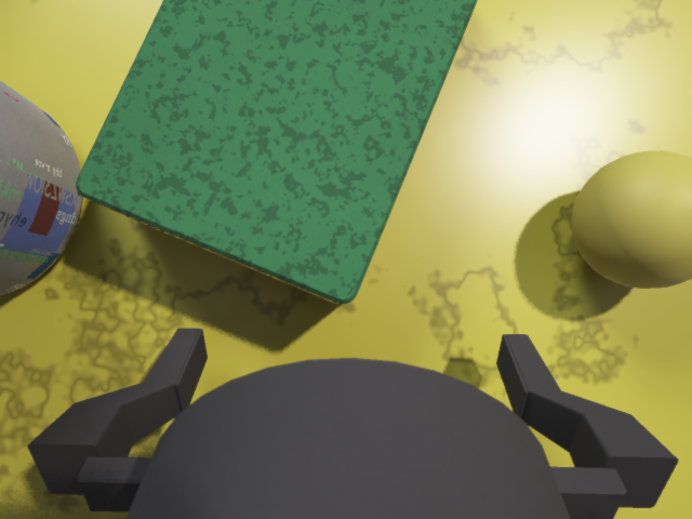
How much distance separates the camera from the point at 649,22 (inches)? Leave out the unit. Answer: 6.8
Checking: how far is the point at 203,11 from my camera right now (inches)? Leave out the unit. Answer: 4.9
Which is closer to where the photo was taken from, the sponge at pixel 276,129 or the point at 471,181? Answer: sponge at pixel 276,129
